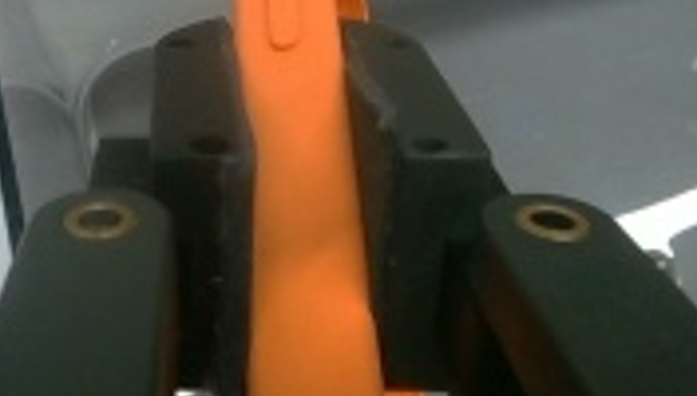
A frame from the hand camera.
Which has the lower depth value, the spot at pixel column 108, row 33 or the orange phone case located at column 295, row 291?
The orange phone case located at column 295, row 291 is the nearer one.

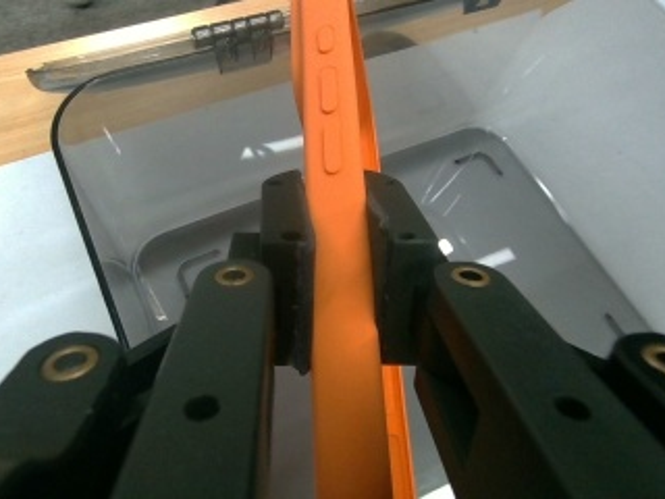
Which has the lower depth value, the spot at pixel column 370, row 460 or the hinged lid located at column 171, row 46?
The spot at pixel column 370, row 460 is the nearer one.

